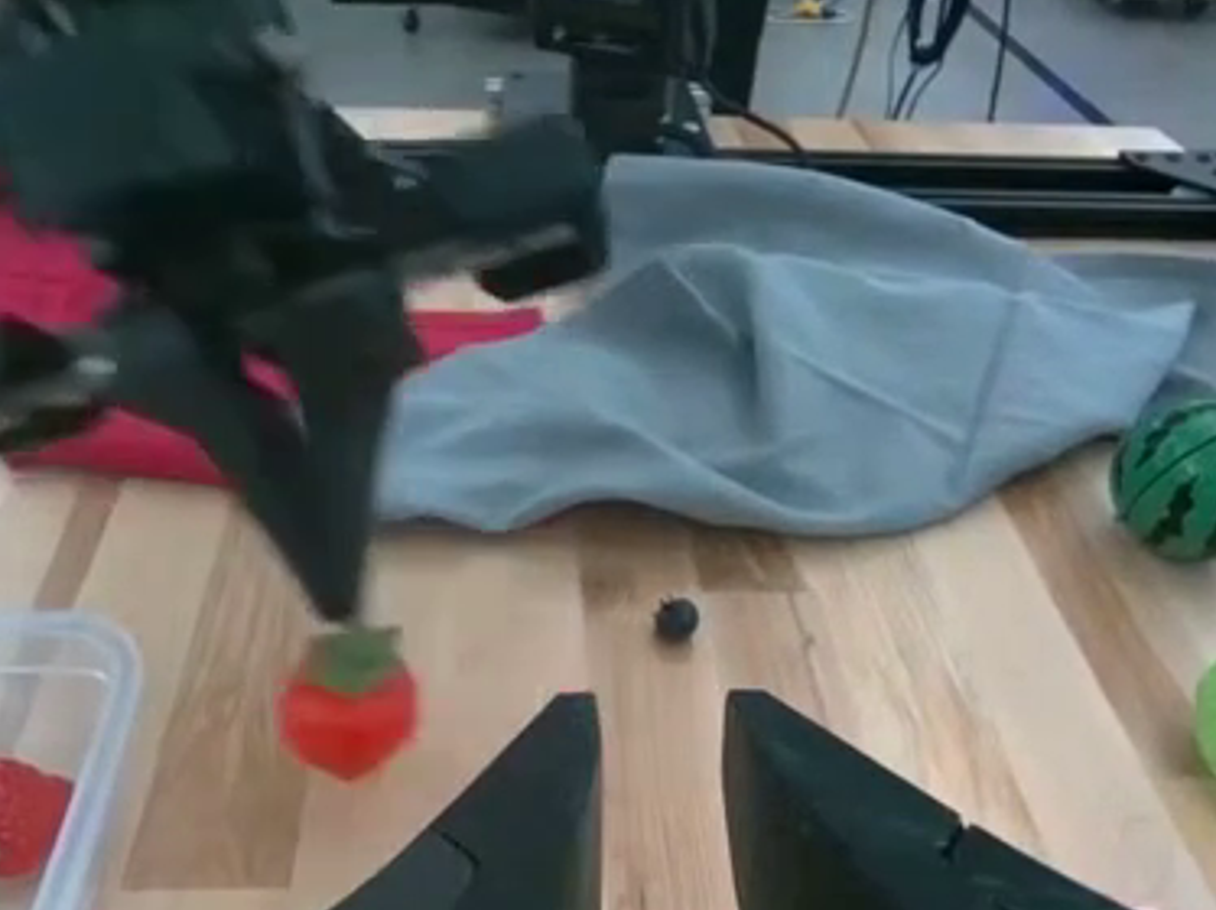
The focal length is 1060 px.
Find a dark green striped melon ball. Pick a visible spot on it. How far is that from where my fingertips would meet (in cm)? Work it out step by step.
Where the fingertips would meet: pixel (666, 730), depth ≈ 10.9 cm
Dark green striped melon ball: pixel (1204, 479), depth ≈ 37.1 cm
Forward = object depth − fingertip depth = 37.1 − 10.9 = 26.2 cm
Right of the fingertips ≈ 21.6 cm
Down from the fingertips ≈ -4.4 cm
Straight-line distance = √(forward² + right² + down²) = √(26.2² + 21.6² + (-4.4)²) = 34.2 cm
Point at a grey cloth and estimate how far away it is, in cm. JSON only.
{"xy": [830, 359], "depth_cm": 45.2}
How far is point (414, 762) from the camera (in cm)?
32.4
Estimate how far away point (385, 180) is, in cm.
26.1
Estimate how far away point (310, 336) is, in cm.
25.3
